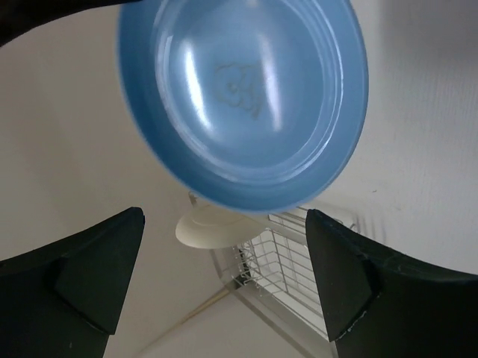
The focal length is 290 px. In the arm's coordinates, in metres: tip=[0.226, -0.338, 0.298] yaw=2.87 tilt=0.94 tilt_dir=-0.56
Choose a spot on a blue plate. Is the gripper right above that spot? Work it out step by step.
Blue plate: at (246, 91)
Spot straight below the gripper: (338, 155)
Gap right in the image ≈ -0.078 m
Gap up in the image ≈ 0.023 m
Image right, in the arm's axes = (cos(yaw), sin(yaw)) = (cos(2.87), sin(2.87)) = (-0.963, 0.268)
Image up, in the arm's axes = (-sin(yaw), cos(yaw)) = (-0.268, -0.963)
Move = gap right × image right + gap up × image up = -0.078 × (-0.963, 0.268) + 0.023 × (-0.268, -0.963) = (0.069, -0.043) m
New position = tip + move = (0.226, -0.338) + (0.069, -0.043) = (0.295, -0.381) m
Distance to move = √(0.069² + (-0.043)²) = 0.081 m
Lined up (within 0.02 m)? 0.081 ≥ 0.02, so no
